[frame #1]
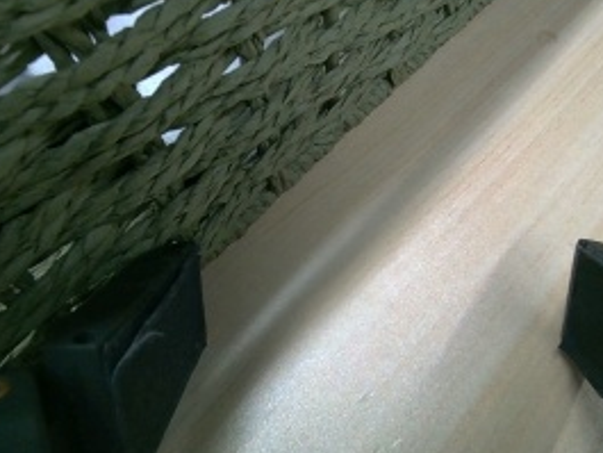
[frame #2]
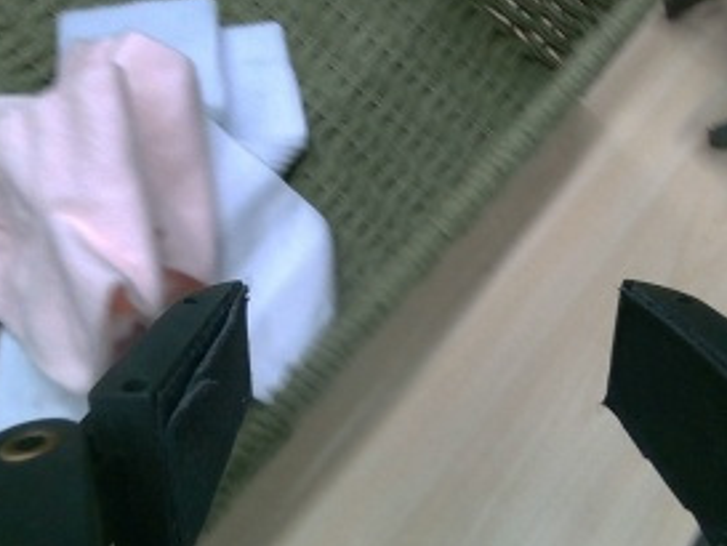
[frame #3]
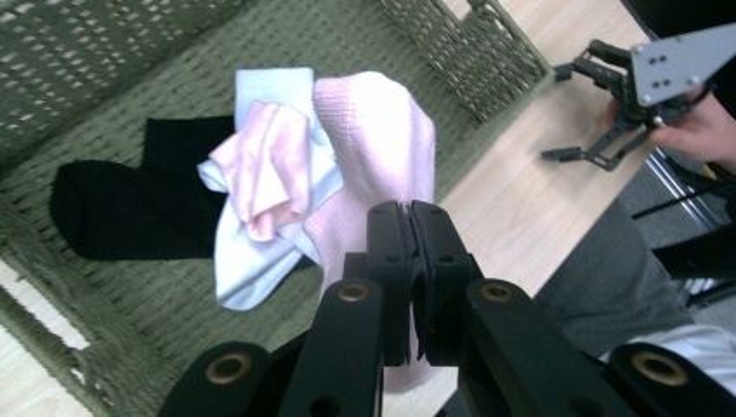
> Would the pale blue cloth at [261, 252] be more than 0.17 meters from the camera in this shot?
Yes
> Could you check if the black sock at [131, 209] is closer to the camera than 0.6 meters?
Yes
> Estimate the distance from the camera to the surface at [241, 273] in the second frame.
0.231 meters
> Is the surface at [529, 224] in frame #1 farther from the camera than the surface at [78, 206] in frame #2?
No
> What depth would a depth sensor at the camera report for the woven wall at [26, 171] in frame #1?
0.063 meters
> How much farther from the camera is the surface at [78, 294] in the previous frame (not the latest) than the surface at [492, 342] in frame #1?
0.076 meters
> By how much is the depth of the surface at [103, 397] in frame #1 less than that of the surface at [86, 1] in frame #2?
0.211 meters
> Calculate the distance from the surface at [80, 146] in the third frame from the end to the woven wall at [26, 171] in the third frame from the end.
0.007 meters
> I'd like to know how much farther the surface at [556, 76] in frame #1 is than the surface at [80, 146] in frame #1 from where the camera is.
0.072 meters
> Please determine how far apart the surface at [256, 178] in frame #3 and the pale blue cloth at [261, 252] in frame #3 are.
0.063 meters
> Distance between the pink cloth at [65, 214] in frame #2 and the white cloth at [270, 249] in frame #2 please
0.080 meters
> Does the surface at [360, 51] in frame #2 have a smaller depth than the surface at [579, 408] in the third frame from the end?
No
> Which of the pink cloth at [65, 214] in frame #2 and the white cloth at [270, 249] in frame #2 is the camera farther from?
The white cloth
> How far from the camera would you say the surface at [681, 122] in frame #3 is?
0.375 meters
